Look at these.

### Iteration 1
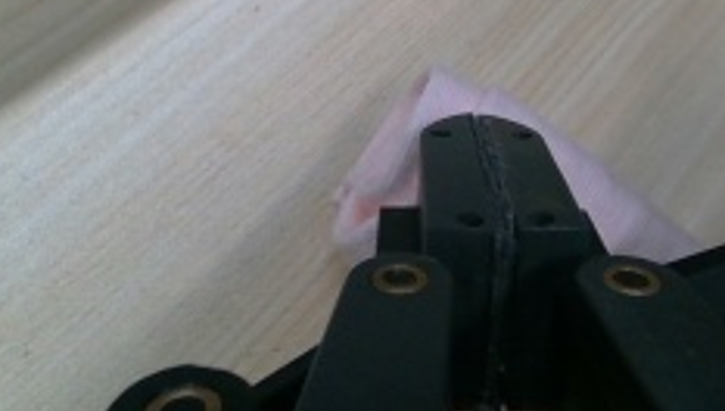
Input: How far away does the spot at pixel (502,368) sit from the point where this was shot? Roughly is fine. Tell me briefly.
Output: Its depth is about 7 cm.
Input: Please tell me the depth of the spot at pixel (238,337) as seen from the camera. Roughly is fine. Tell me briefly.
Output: Roughly 12 cm from the viewpoint.

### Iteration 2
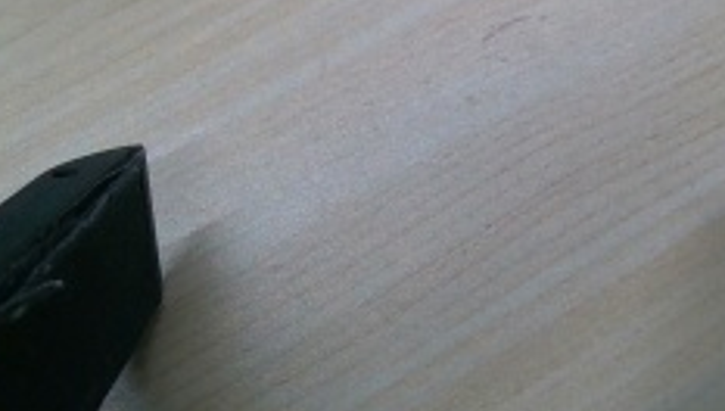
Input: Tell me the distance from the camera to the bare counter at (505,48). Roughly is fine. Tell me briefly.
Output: Close to 11 cm.

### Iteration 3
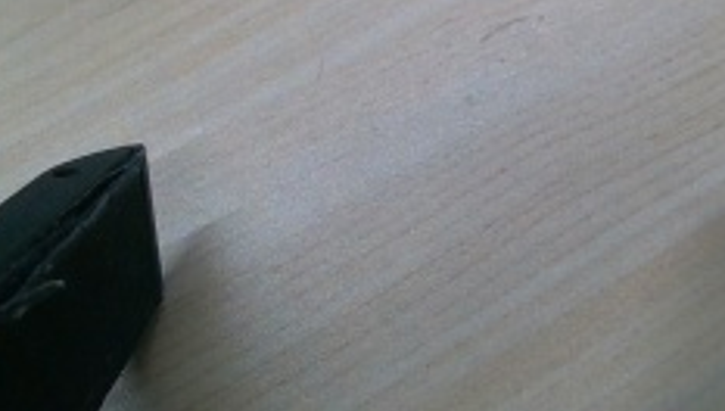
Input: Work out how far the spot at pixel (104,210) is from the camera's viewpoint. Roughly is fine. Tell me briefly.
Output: Around 8 cm.
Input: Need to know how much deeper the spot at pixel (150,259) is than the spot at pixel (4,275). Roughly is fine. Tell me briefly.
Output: Depth difference is 3 cm.
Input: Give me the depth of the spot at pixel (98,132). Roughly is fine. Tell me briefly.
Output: 11 cm from the camera.
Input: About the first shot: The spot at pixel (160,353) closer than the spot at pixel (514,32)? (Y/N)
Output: Y
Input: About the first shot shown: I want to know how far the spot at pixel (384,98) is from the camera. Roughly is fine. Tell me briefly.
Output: It's roughly 14 cm from the lens.
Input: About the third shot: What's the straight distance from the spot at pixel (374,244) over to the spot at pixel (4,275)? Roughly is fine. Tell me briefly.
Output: 5 cm
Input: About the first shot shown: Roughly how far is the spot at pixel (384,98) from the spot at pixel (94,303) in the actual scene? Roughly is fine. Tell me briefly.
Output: Close to 7 cm.
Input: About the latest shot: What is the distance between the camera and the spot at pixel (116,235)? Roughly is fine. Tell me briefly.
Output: I'd estimate 8 cm.
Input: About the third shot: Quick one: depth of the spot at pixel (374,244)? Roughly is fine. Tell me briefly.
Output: I'd say 10 cm.
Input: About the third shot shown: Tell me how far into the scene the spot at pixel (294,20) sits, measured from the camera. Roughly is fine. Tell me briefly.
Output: 12 cm, roughly.
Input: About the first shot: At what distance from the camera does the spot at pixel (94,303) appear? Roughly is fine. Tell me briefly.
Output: Somewhere near 12 cm.
